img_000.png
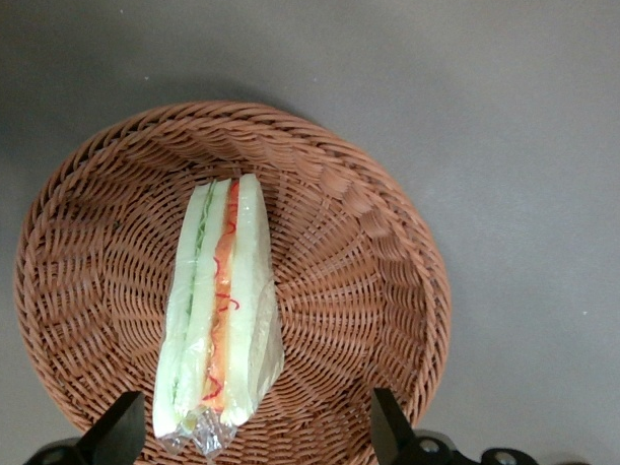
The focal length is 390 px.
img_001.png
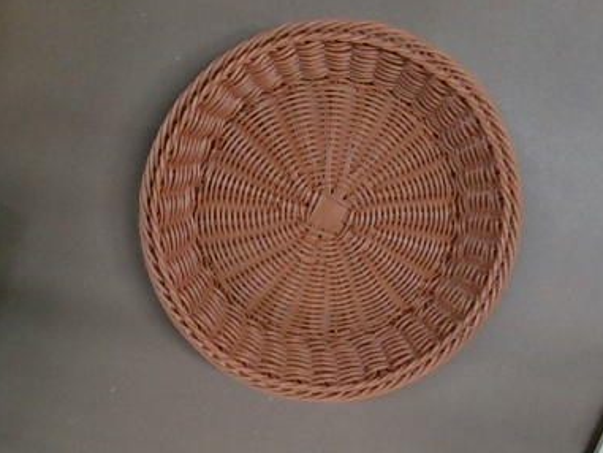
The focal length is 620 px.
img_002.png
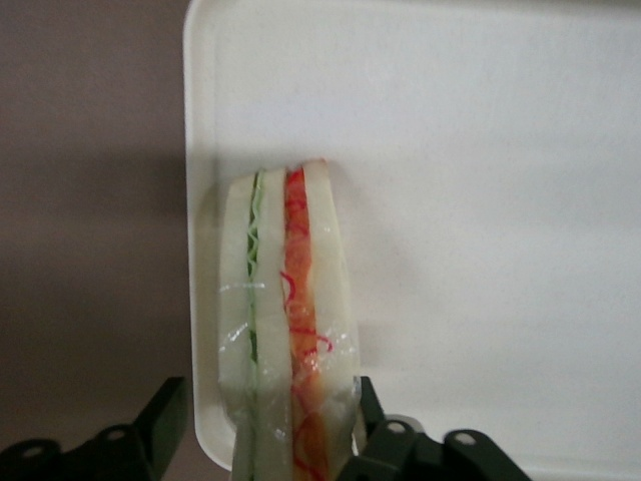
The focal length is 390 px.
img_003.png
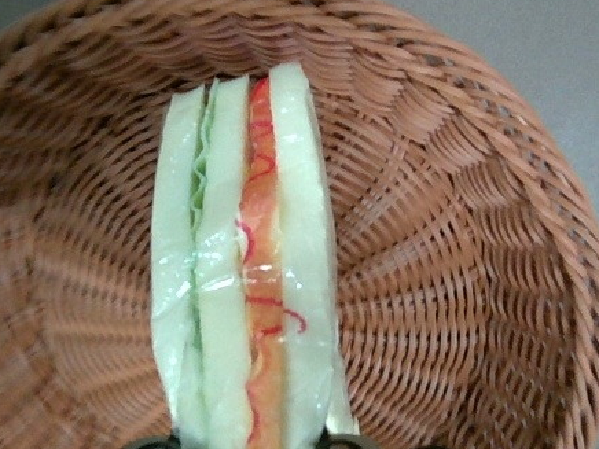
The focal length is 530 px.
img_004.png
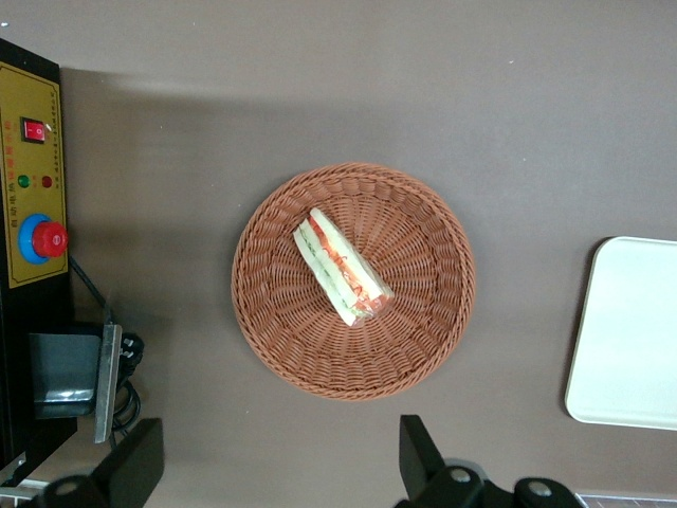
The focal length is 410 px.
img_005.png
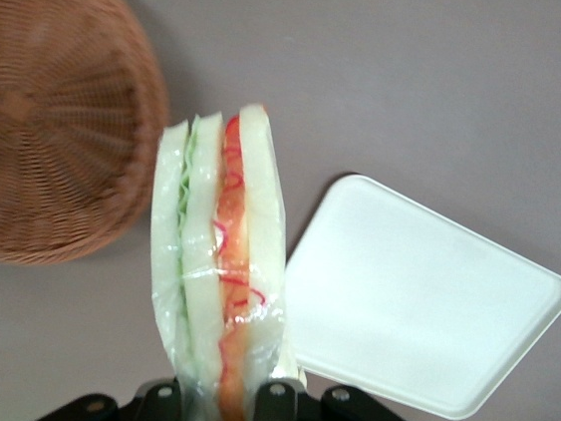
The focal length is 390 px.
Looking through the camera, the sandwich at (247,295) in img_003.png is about 5.1 inches away.
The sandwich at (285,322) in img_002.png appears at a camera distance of 5.8 inches.
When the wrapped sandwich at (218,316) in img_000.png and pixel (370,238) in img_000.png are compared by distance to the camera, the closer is the wrapped sandwich at (218,316) in img_000.png.
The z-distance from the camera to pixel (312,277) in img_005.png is 18.7 inches.
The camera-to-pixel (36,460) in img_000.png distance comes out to 3.7 inches.
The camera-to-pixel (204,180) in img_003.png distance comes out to 5.6 inches.
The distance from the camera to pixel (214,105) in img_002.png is 7.2 inches.
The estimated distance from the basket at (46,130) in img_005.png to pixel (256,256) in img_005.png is 13.6 inches.
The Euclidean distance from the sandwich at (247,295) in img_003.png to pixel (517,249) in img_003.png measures 5.0 inches.
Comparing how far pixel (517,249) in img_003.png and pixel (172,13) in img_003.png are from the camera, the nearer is pixel (172,13) in img_003.png.
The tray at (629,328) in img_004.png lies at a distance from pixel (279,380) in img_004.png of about 19.3 inches.
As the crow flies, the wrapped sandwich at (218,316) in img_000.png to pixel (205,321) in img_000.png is 0.3 inches.
